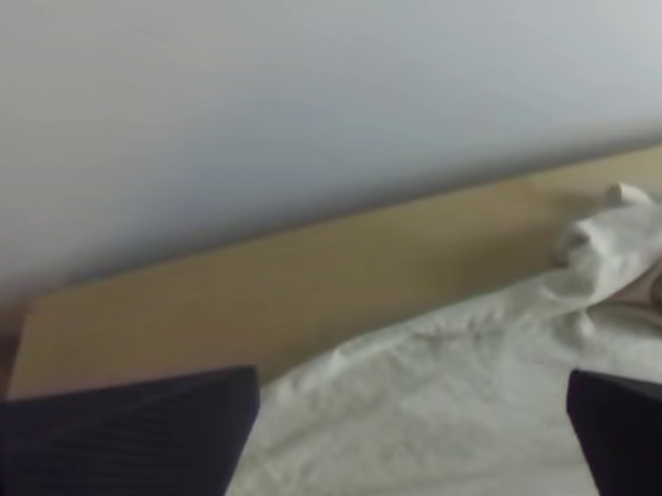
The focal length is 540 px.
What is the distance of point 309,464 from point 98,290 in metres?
0.348

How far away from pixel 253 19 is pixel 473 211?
30.2cm

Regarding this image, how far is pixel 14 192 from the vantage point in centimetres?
63.2

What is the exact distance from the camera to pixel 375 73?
0.567 metres

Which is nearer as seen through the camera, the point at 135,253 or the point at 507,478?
the point at 507,478

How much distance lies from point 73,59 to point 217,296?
309 mm

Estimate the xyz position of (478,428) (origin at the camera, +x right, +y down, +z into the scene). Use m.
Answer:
(0.106, 0.135, 0.370)

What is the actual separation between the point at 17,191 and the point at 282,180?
36.7cm

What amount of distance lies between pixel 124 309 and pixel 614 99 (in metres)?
0.646

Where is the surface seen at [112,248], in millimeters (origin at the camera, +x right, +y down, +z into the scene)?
(-310, 1, 712)

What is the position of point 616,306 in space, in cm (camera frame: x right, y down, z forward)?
(23.8, 5.0, 40.2)

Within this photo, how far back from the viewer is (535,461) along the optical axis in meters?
0.341

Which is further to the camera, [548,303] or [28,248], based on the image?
[28,248]

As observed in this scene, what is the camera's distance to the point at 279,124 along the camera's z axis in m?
0.603

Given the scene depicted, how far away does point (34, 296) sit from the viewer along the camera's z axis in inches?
30.24

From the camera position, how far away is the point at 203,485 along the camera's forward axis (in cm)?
8.4

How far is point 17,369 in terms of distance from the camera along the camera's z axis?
1.763 ft

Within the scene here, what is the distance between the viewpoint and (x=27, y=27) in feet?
1.588

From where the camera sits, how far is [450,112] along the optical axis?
0.608m

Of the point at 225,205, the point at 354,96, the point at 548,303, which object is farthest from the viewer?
the point at 225,205

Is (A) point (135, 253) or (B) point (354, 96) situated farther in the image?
(A) point (135, 253)

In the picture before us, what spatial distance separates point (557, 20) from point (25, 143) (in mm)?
652

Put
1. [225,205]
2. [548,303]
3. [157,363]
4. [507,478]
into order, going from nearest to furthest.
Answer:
[507,478] < [548,303] < [157,363] < [225,205]
